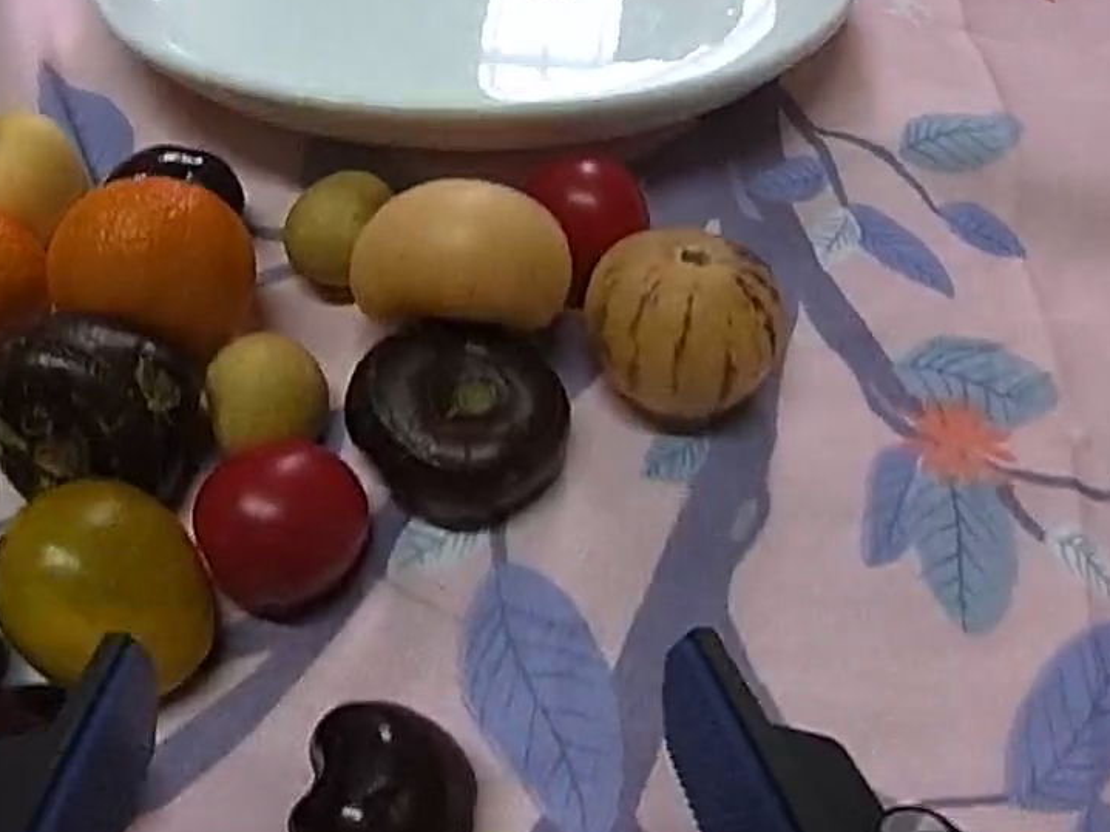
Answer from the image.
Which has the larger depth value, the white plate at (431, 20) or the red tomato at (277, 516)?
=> The white plate.
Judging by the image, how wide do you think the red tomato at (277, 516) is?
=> 3.2 centimeters.
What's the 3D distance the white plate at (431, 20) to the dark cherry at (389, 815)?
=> 23.5 centimeters.
